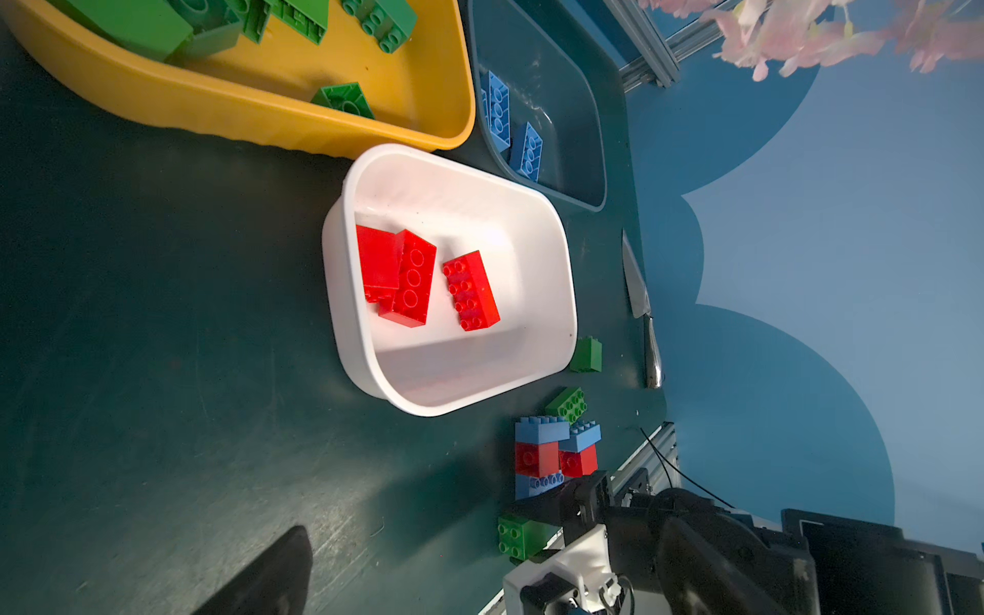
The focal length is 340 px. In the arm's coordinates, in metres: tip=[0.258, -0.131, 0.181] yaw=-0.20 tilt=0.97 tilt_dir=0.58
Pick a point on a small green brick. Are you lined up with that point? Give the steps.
Small green brick: pixel (586, 355)
Where the gripper would land if lowered vertically: (279, 459)
Error right in the picture ≈ 0.354 m
Error up in the picture ≈ 0.083 m
Picture right, in the arm's axes = (cos(yaw), sin(yaw)) = (cos(-0.20), sin(-0.20)) = (0.980, -0.199)
Picture up, in the arm's axes = (-sin(yaw), cos(yaw)) = (0.199, 0.980)
Move = error right * picture right + error up * picture up = 0.354 * (0.980, -0.199) + 0.083 * (0.199, 0.980) = (0.363, 0.011) m
Target = tip + move = (0.258, -0.131) + (0.363, 0.011) = (0.621, -0.120) m
Length of the move = sqrt(0.363^2 + 0.011^2) = 0.363 m
Lined up (within 0.02 m)? 0.363 >= 0.02, so no
